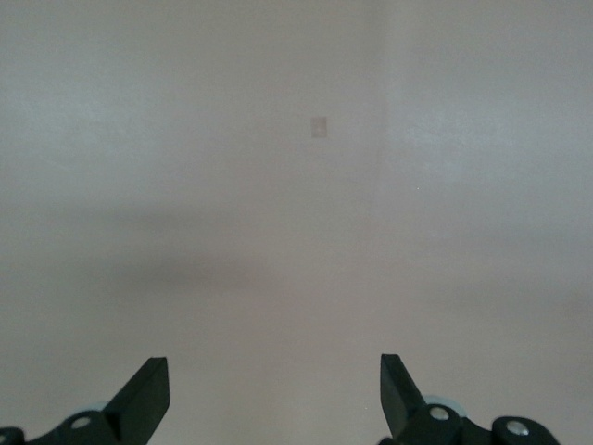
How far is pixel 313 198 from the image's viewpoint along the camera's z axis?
1.811 feet

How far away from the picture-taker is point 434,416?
0.333ft

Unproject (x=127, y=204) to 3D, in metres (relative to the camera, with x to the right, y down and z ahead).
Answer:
(-0.266, -0.034, 0.554)

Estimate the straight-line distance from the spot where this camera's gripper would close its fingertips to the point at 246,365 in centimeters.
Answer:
47.7

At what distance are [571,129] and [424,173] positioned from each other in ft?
0.75

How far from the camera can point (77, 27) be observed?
50.8 cm

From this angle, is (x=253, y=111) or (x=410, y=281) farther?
(x=410, y=281)

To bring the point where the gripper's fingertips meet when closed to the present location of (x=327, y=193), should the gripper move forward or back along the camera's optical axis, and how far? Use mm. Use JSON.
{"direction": "forward", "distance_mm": 386}

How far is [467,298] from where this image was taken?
1.908 feet

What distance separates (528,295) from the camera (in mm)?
581

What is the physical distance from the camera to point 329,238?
563 mm

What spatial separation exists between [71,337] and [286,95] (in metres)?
0.53

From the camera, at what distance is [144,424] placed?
12.7 cm

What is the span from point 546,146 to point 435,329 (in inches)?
13.04

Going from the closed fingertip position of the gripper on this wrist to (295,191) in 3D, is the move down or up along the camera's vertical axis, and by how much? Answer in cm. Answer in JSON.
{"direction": "up", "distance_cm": 11.6}

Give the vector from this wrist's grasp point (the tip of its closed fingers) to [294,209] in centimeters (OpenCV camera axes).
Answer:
(0.2, -8.9, 39.1)

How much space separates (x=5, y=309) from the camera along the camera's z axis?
58.3 cm

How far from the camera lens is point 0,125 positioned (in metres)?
0.53

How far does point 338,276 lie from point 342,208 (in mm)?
110

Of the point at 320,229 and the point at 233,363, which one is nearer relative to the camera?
the point at 320,229

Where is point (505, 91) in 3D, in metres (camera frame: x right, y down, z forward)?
(0.304, -0.199, 0.525)

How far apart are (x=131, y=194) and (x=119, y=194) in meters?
0.02

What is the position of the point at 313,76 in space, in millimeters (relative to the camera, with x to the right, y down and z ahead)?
(21, -218, 521)

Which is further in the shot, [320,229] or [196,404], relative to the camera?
[196,404]

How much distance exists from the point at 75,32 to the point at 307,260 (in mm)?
473
